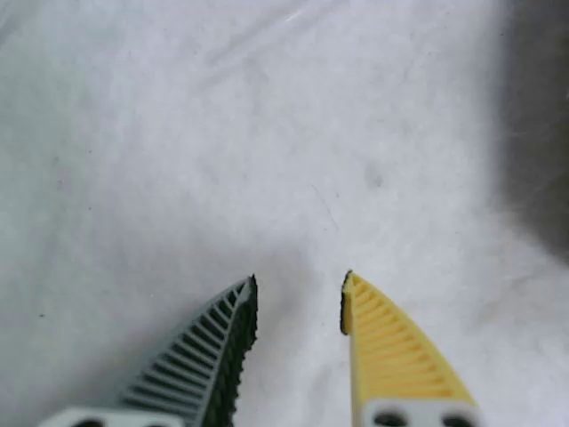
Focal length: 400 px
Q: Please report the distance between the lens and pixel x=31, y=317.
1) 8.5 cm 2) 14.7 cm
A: 2)
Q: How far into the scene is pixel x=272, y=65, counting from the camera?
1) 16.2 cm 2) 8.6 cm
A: 1)
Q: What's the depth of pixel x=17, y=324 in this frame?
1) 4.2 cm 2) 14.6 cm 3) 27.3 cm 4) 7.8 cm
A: 2)
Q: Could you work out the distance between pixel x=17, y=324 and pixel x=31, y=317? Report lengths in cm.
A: 0.6 cm
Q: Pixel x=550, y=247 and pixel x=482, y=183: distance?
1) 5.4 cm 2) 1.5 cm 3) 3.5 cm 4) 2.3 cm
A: 3)
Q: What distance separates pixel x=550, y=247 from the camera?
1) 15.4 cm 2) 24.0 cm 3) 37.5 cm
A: 1)
